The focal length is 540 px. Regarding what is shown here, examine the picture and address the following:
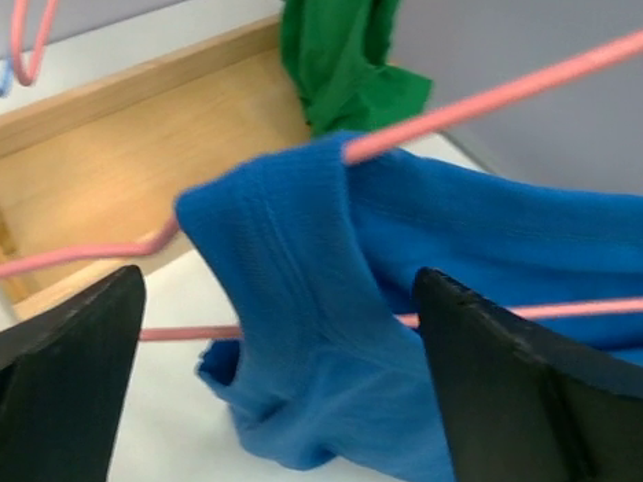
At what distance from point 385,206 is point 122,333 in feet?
0.246

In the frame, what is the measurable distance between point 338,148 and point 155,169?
0.546 meters

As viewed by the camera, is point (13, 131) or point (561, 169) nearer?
point (13, 131)

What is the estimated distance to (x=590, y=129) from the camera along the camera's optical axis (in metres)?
0.697

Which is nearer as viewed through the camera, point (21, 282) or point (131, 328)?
point (131, 328)

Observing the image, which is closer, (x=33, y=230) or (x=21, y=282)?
(x=21, y=282)

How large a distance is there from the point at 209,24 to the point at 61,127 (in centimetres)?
30.6

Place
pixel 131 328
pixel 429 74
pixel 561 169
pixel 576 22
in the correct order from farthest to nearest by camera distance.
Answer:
pixel 429 74, pixel 561 169, pixel 576 22, pixel 131 328

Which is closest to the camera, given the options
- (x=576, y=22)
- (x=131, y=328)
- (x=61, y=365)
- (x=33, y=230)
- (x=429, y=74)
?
(x=61, y=365)

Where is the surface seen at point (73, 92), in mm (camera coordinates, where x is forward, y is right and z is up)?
(602, -291, 174)

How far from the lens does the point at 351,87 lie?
0.557m

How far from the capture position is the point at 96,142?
62.2cm

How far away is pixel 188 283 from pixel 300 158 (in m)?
0.461

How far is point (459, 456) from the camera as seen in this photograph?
12.3 centimetres

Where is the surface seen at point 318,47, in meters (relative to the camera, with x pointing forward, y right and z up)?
(0.612, -0.004, 0.225)

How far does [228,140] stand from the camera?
669 millimetres

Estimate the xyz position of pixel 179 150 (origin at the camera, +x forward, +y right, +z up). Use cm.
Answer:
(64.4, -17.4, 11.1)

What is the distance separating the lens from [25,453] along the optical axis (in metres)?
0.082

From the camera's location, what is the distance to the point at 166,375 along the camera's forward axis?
0.500m

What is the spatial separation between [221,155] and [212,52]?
0.157m

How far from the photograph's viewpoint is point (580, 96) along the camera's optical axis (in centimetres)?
68.3

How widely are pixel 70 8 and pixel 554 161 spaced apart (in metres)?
0.696

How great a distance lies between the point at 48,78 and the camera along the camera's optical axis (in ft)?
2.193
